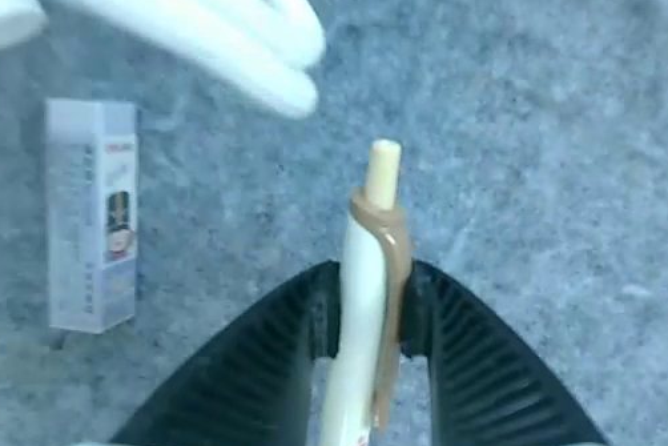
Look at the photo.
Prompt: How far is the cream pen at column 357, row 350 from me, looking through this camera?
Response: approx. 4.9 inches

Prompt: I'd like the real length of the small box at column 92, row 212, please.
Response: approx. 2.4 inches

Prompt: Quick check: how far is the small box at column 92, row 212 from the cream pen at column 357, row 350?
Response: approx. 3.2 inches

